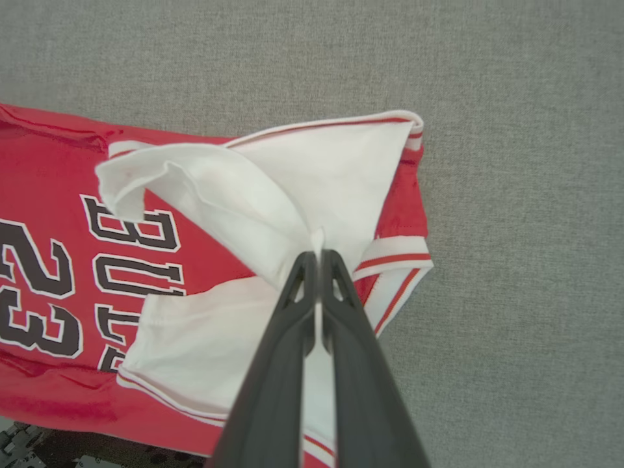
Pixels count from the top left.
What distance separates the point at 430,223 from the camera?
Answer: ~17.7 centimeters
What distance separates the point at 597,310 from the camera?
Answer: ~16.9 centimeters
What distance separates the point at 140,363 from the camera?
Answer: ~18.3 centimeters
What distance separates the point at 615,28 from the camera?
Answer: ~16.6 centimeters
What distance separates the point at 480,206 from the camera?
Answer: ~17.4 centimeters
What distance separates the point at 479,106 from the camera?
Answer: ~17.4 centimeters
